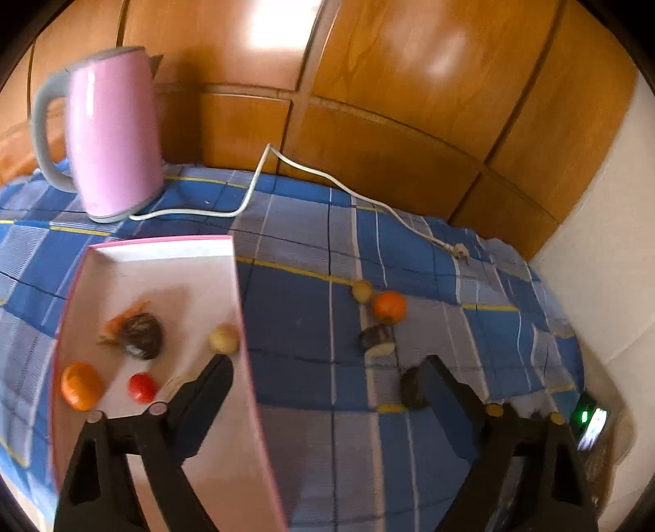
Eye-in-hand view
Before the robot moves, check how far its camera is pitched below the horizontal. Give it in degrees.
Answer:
44
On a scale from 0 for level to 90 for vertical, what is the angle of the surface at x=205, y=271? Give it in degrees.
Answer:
2
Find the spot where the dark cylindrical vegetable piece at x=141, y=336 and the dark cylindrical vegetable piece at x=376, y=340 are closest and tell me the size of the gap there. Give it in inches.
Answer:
7.1
